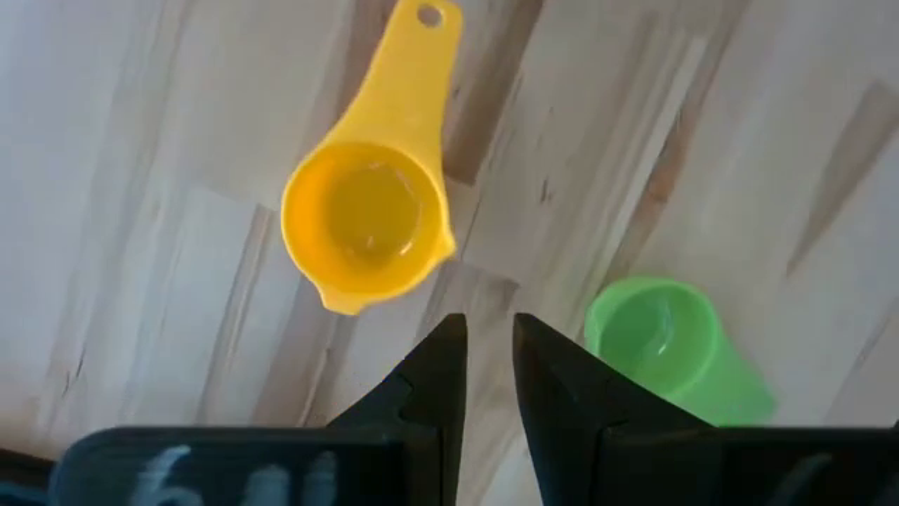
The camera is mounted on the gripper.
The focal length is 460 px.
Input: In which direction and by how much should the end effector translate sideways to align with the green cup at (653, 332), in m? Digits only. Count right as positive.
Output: 0.102
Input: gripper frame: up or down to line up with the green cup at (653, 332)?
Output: down
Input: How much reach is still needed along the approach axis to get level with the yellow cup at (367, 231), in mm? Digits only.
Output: 127
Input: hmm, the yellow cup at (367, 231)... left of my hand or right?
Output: left
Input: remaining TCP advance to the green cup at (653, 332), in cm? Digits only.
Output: 12.9
